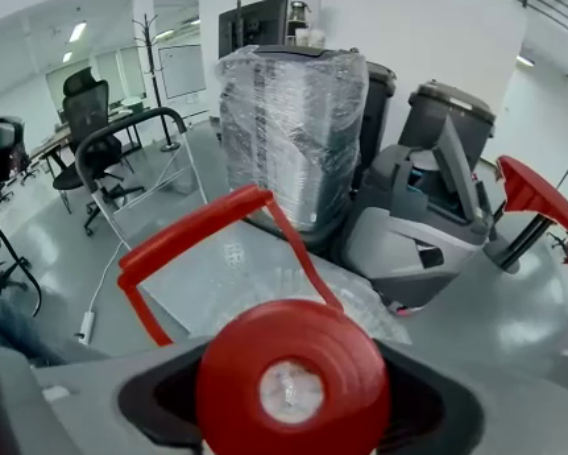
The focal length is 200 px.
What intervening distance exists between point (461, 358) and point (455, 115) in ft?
4.75

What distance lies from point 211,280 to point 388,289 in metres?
0.89

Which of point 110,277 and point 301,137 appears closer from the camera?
point 301,137

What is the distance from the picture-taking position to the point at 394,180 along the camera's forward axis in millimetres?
681

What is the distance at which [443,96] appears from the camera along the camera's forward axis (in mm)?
890

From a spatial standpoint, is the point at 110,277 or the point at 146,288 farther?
the point at 110,277

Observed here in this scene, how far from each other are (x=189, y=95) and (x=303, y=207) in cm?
364.6

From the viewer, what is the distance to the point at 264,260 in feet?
3.39

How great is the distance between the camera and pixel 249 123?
2.917 ft

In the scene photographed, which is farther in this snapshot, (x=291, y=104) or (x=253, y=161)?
(x=253, y=161)

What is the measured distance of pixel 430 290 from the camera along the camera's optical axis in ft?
2.52

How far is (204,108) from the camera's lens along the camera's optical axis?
3607 mm

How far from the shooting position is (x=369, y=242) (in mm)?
851

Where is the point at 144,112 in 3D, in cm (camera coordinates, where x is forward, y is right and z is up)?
(70.7, -60.1, 50.0)

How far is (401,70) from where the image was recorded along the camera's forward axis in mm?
1501

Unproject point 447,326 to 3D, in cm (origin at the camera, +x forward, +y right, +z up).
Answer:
(92.6, 100.4, -59.6)

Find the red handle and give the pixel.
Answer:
[195, 228]

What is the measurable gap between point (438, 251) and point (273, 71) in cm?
94.8

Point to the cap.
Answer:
(290,391)
